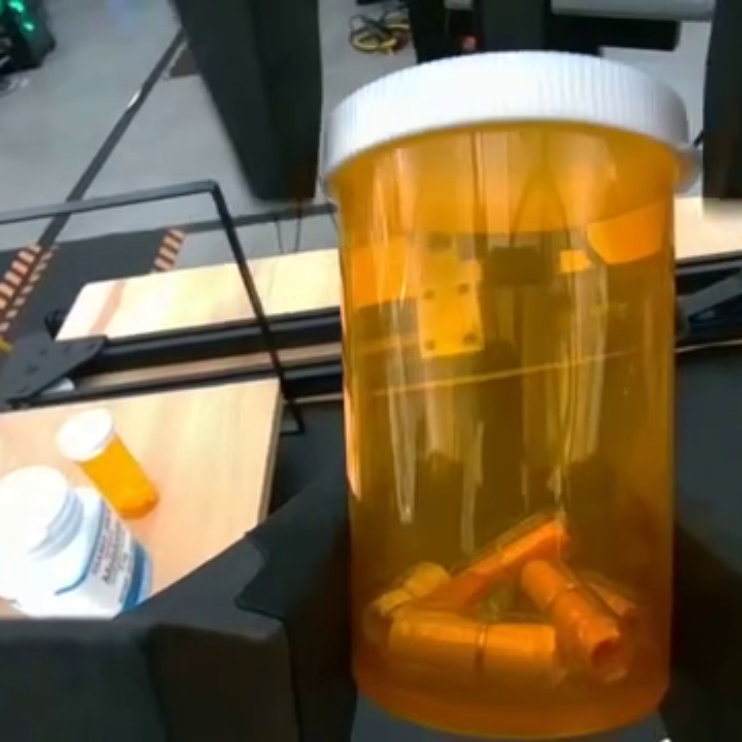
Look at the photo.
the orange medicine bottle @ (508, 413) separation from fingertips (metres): 0.046
